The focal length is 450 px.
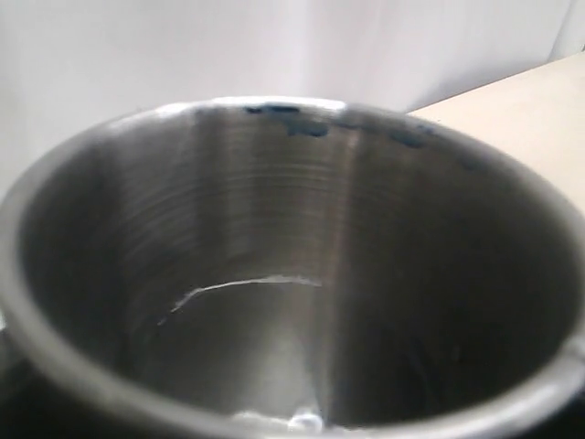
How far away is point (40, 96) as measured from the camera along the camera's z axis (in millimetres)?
197

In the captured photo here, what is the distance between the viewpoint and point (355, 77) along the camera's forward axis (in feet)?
1.146

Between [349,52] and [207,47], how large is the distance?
125mm

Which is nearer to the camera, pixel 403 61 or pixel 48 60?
pixel 48 60

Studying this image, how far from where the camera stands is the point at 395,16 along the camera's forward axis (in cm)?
34.2

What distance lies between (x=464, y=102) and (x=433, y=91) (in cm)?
3.8

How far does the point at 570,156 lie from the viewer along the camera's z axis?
15.29 inches

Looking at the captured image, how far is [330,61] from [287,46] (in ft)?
0.154

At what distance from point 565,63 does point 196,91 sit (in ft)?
1.954

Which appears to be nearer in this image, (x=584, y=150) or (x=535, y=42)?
(x=584, y=150)

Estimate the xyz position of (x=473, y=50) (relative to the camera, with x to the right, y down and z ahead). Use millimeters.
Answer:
(190, -154, 472)

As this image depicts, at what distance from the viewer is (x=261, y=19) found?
0.257 metres

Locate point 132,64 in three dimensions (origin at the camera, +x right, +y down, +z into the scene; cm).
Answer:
(-7.6, -6.5, 21.7)

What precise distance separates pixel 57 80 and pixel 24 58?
0.015 m

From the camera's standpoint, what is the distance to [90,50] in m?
0.201

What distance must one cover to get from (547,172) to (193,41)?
11.42 inches

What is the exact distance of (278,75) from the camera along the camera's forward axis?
28.9 centimetres

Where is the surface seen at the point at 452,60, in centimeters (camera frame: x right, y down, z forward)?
(15.9, -13.7, 44.8)

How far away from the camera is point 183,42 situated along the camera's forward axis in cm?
23.0

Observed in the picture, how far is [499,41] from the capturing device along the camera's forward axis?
0.505 meters

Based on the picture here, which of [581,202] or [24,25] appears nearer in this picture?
[24,25]

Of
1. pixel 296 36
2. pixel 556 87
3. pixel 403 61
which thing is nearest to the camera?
pixel 296 36

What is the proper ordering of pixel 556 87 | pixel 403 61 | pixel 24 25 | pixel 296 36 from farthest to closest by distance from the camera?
pixel 556 87 → pixel 403 61 → pixel 296 36 → pixel 24 25
